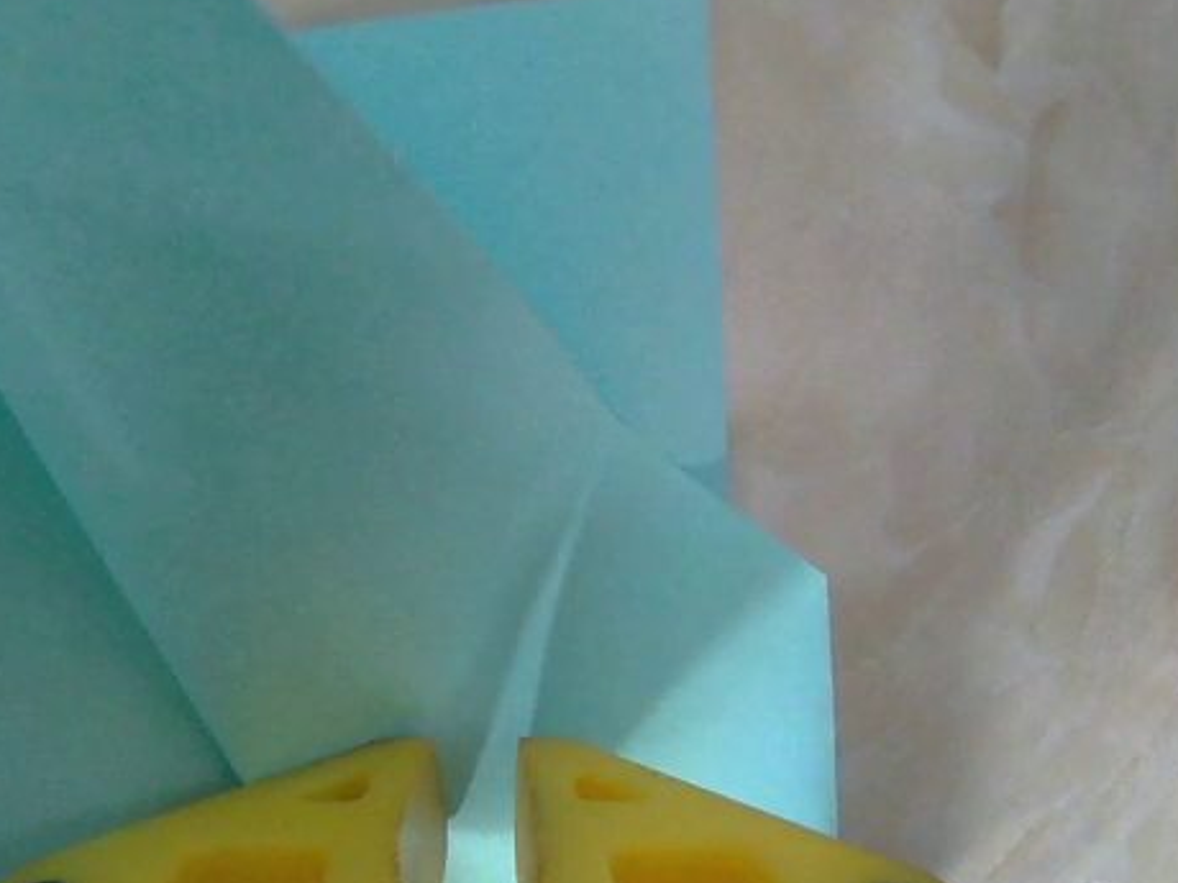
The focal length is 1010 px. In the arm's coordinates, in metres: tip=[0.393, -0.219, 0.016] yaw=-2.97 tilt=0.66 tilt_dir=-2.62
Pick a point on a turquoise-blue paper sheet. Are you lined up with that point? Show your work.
Turquoise-blue paper sheet: pixel (188, 397)
Spot straight below the gripper: (468, 785)
Error right in the image ≈ -0.024 m
Error up in the image ≈ 0.040 m
Image right, in the arm's axes = (cos(yaw), sin(yaw)) = (cos(-2.97), sin(-2.97)) = (-0.985, -0.171)
Image up, in the arm's axes = (-sin(yaw), cos(yaw)) = (0.171, -0.985)
Move = error right × image right + error up × image up = -0.024 × (-0.985, -0.171) + 0.040 × (0.171, -0.985) = (0.030, -0.035) m
Goal = tip + move = (0.393, -0.219) + (0.030, -0.035) = (0.423, -0.254) m
Distance to move = √(0.030² + (-0.035)²) = 0.046 m
Lined up (within 0.02 m)? 0.046 ≥ 0.02, so no
